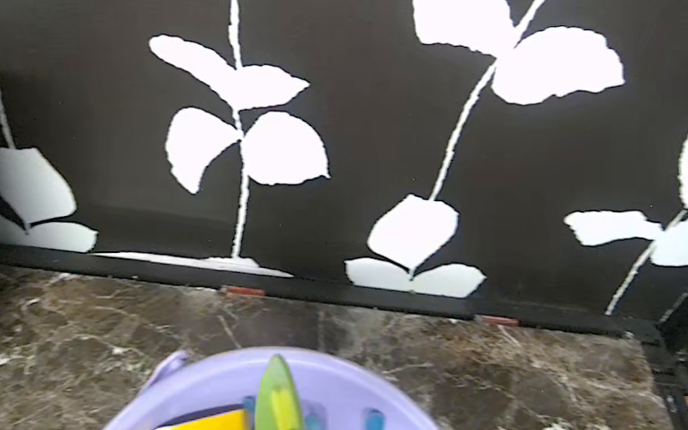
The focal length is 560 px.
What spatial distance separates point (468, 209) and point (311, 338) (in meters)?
0.18

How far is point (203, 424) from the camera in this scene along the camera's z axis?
30.6cm

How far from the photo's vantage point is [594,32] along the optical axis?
1.300 feet

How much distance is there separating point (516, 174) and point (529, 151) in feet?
0.08

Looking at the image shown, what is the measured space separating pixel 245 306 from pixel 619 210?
0.35 m

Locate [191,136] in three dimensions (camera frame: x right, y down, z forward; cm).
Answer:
(-13.0, -6.3, 46.3)

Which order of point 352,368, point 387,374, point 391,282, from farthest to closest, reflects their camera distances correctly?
point 391,282 → point 387,374 → point 352,368

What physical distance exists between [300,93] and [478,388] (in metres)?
0.29

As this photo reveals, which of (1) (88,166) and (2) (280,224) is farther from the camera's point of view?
(2) (280,224)

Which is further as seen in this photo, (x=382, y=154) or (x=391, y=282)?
(x=391, y=282)

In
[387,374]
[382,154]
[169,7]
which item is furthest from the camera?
[387,374]

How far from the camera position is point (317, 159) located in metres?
0.48

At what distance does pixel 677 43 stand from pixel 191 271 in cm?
45.3

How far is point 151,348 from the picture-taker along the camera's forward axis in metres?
0.49

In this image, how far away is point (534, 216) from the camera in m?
0.53

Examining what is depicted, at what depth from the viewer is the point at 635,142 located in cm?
46.9

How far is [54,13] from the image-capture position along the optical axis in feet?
1.25

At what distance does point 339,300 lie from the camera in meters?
0.58

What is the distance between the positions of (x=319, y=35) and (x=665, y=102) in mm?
271

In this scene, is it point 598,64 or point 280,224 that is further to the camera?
point 280,224

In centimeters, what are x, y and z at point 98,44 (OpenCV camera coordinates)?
(-18.6, -12.0, 40.0)

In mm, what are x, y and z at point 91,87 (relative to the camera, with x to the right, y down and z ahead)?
(-202, -95, 427)

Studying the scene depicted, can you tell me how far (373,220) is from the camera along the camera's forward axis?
1.752 feet
